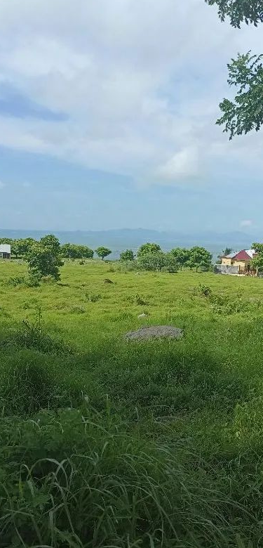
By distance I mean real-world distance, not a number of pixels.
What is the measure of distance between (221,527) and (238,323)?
9098 millimetres

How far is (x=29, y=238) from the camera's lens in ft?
159

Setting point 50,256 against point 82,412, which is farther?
point 50,256

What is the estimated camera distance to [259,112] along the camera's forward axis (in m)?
12.4

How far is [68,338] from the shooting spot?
9.90 meters

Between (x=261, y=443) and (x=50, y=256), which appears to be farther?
(x=50, y=256)

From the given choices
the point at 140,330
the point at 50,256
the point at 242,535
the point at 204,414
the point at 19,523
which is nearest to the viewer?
the point at 19,523

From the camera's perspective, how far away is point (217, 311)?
15.1 meters

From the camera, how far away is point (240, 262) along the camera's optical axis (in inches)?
2192

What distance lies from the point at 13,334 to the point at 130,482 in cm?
664

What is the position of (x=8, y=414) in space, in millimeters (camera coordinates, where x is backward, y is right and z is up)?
(-4987, -1346, -1534)

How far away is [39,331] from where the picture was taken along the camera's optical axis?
9.19m

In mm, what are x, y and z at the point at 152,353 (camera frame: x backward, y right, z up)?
(-7631, 353, -1337)

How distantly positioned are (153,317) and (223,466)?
387 inches

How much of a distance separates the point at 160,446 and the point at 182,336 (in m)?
6.38

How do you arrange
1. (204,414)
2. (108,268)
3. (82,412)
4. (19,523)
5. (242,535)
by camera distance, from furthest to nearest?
1. (108,268)
2. (204,414)
3. (82,412)
4. (242,535)
5. (19,523)

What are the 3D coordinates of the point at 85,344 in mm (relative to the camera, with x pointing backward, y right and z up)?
(-9072, -923, -1406)

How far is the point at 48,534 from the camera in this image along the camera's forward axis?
2143mm

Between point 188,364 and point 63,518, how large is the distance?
4872 millimetres

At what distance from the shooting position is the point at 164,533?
2430mm

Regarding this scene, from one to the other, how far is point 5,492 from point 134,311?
13.7 m

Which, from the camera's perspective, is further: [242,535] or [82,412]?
[82,412]

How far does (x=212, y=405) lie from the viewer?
217 inches
